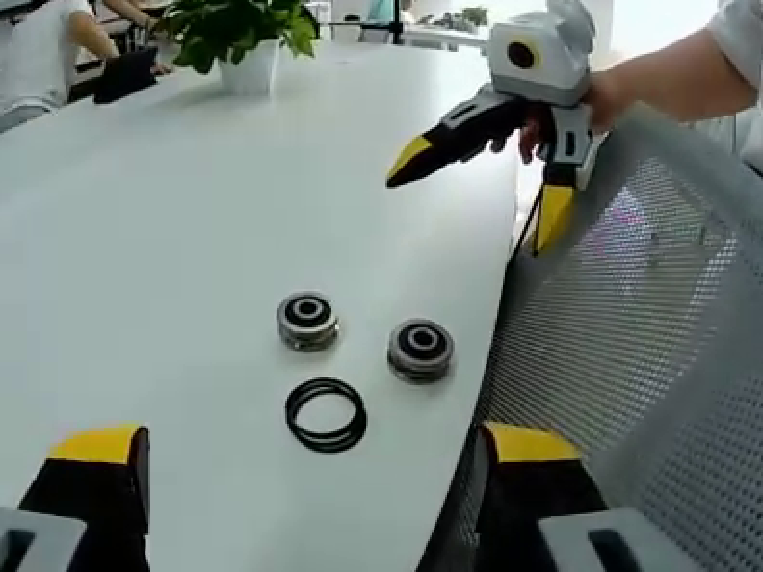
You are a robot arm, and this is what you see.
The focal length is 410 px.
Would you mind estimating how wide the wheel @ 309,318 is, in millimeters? roughly 40 mm
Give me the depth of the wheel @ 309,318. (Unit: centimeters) The wheel @ 309,318 sits about 26.9 cm away.
